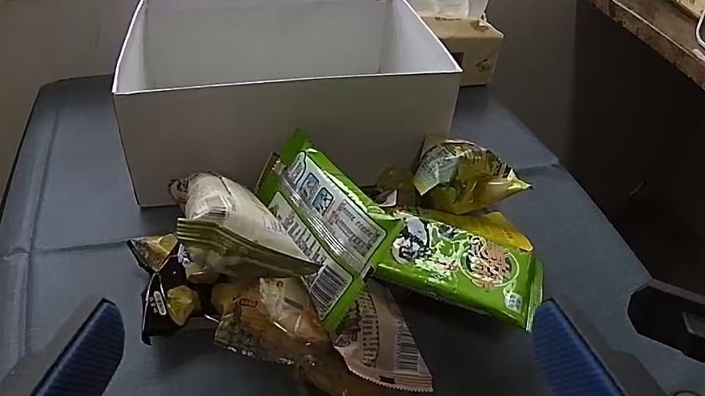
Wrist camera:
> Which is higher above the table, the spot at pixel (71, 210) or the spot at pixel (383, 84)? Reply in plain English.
Of the spot at pixel (71, 210) and the spot at pixel (383, 84), the spot at pixel (383, 84) is higher.
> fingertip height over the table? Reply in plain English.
The fingertips are 21 centimeters off the table.
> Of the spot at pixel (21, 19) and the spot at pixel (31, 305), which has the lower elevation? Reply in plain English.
Of the spot at pixel (21, 19) and the spot at pixel (31, 305), the spot at pixel (31, 305) is lower.
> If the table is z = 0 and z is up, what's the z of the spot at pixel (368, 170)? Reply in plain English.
Measured up from the table, the spot at pixel (368, 170) is at 2 centimeters.
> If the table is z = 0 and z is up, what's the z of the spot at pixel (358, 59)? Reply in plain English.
Measured up from the table, the spot at pixel (358, 59) is at 3 centimeters.
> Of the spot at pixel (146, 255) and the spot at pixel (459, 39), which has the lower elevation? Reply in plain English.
The one that's lower is the spot at pixel (146, 255).
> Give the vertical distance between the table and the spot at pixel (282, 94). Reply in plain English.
Measured up from the table, the spot at pixel (282, 94) is at 11 centimeters.
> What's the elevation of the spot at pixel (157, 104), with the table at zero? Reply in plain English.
The spot at pixel (157, 104) is 11 centimeters above the table.
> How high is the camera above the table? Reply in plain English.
The lens's height over the table is 32 centimeters.
